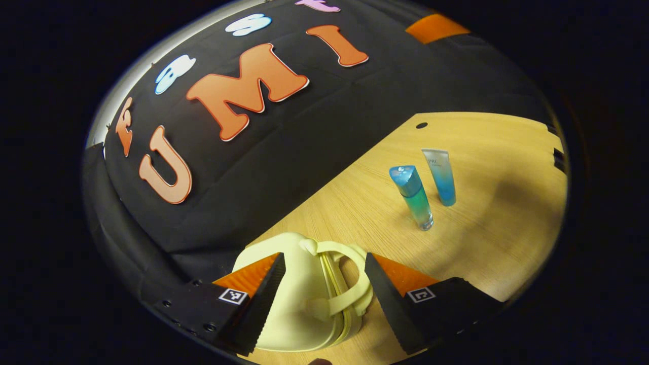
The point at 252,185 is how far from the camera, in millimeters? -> About 612 mm
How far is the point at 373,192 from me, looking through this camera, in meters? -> About 0.47 m
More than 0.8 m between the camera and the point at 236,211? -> No
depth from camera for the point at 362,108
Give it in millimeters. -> About 613 mm
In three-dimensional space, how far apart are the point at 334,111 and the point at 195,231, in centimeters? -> About 90 cm
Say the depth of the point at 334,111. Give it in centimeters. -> About 59 cm
